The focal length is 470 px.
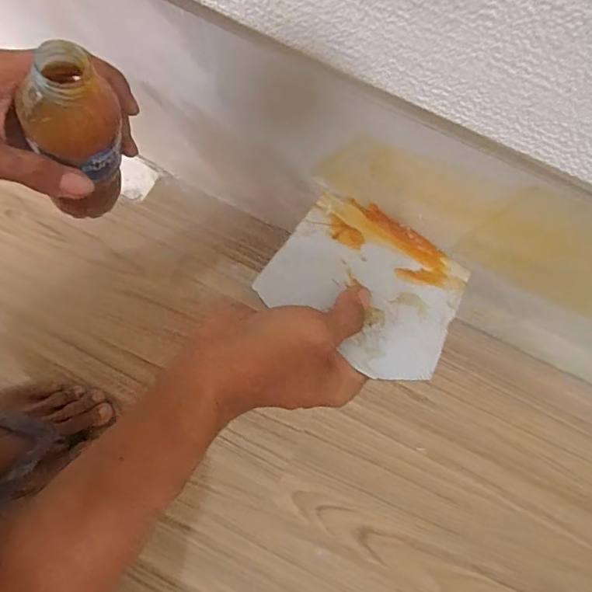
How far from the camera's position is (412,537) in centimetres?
45.2

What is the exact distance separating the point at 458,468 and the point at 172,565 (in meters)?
0.290

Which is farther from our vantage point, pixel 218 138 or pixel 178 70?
pixel 218 138

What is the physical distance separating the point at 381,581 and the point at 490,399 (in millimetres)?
204

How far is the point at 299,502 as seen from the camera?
457 mm

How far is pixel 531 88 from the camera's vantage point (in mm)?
178

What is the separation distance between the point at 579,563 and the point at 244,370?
422mm

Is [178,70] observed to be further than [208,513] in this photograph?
No

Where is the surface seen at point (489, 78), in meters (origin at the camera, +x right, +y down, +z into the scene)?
(0.075, -0.085, 0.183)

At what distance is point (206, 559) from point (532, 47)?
47.1cm

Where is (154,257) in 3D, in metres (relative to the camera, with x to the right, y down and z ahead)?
(-0.150, -0.041, 0.500)

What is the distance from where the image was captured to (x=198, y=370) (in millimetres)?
247

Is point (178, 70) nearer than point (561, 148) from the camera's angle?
No

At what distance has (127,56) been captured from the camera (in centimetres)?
33.8

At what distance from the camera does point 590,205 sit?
241 millimetres

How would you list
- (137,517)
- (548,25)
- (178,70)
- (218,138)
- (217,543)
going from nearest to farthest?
(548,25)
(137,517)
(178,70)
(218,138)
(217,543)

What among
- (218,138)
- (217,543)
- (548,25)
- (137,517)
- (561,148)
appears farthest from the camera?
(217,543)

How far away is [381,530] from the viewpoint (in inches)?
17.82

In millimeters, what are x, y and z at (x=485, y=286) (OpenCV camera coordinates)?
(157, -8, 388)

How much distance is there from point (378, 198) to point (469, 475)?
29.8cm

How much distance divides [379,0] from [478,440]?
41.9cm

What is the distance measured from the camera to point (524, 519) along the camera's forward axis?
0.458m

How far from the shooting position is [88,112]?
26.6cm
